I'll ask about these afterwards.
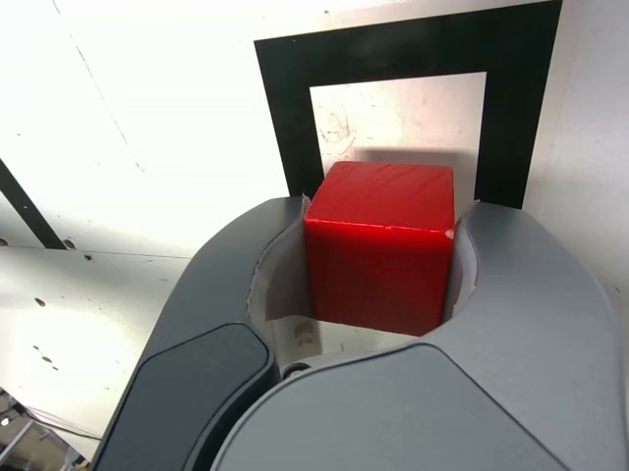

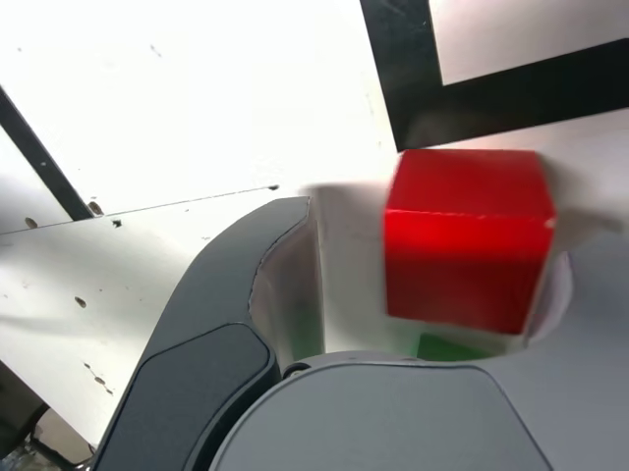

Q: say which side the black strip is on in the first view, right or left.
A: right
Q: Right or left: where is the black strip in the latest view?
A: left
